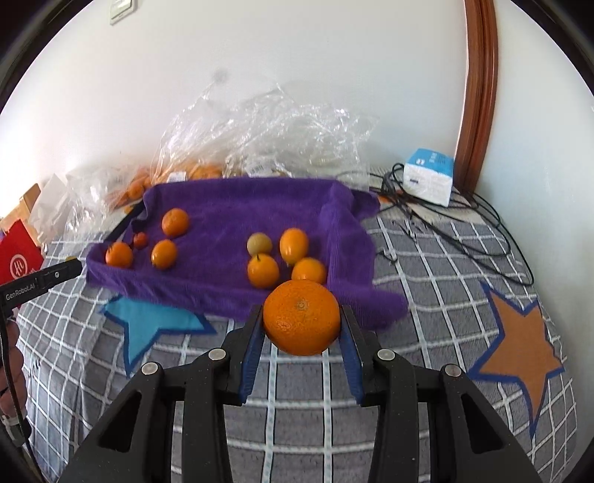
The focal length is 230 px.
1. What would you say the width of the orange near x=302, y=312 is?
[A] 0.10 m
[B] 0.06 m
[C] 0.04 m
C
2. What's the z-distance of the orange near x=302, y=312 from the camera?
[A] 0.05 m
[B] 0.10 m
B
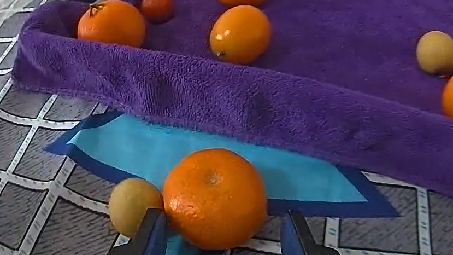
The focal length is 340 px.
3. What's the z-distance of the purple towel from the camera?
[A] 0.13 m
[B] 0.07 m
A
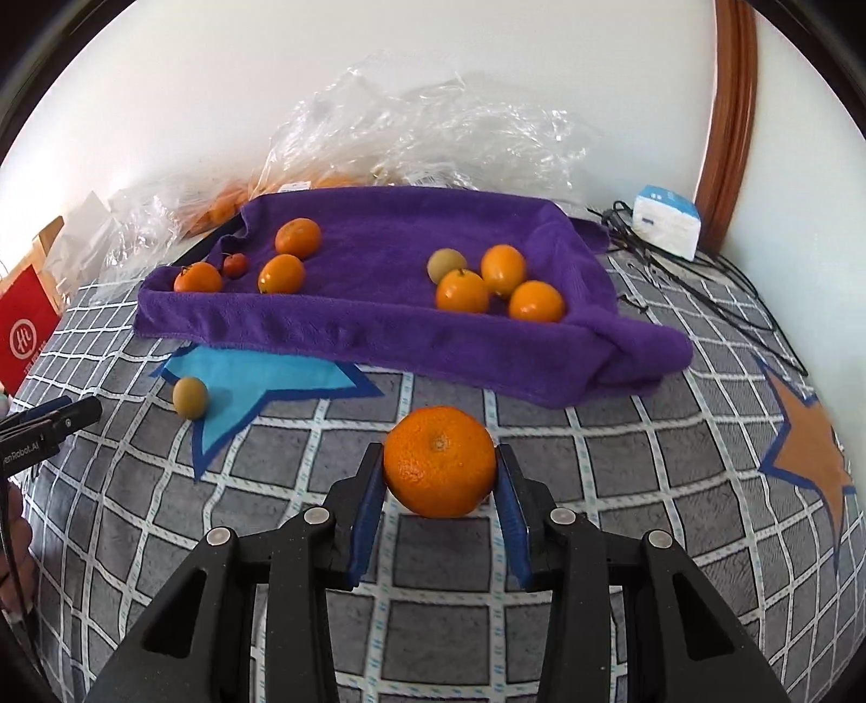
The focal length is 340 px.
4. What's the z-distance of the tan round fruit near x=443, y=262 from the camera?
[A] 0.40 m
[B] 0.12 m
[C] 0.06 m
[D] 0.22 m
D
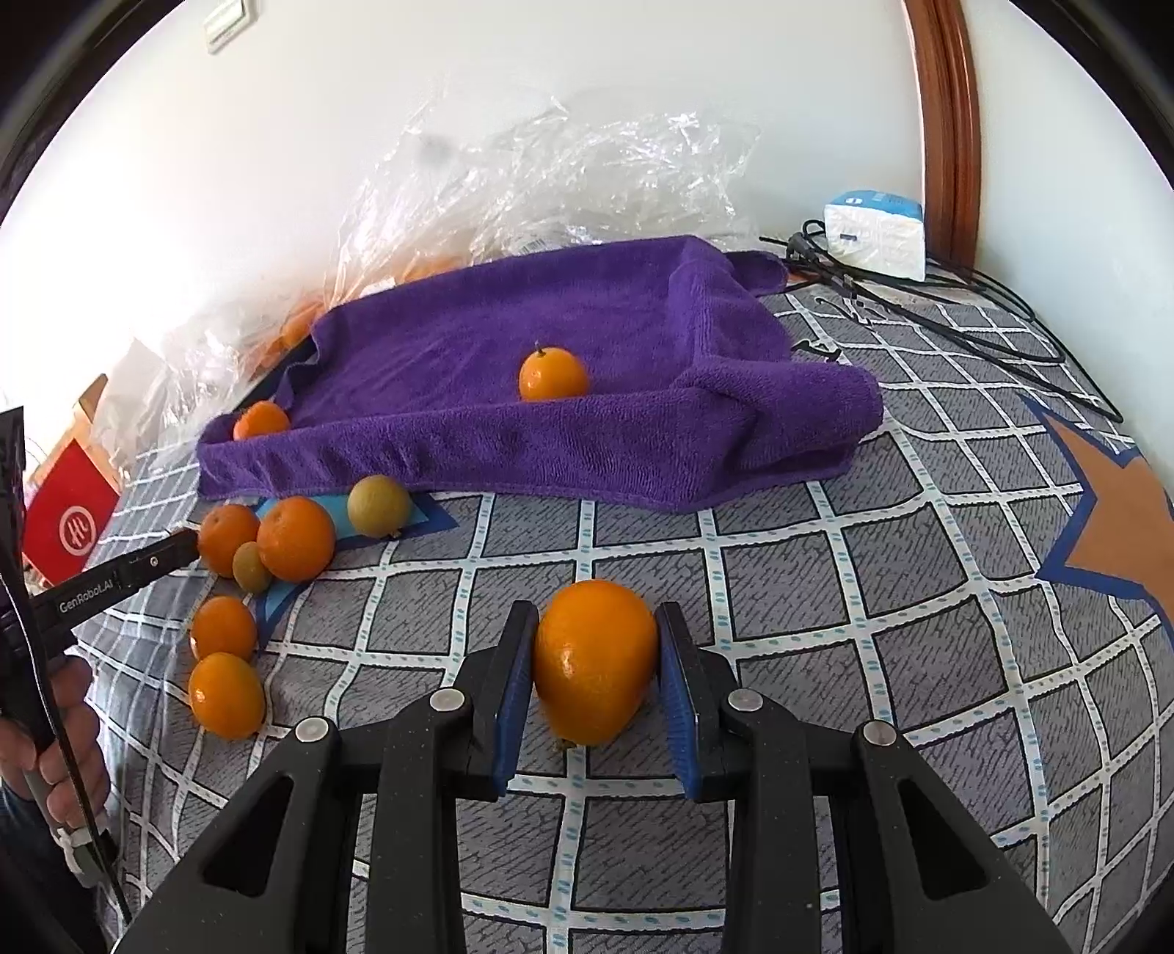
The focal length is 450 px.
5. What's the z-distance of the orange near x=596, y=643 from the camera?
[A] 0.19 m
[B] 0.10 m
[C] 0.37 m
B
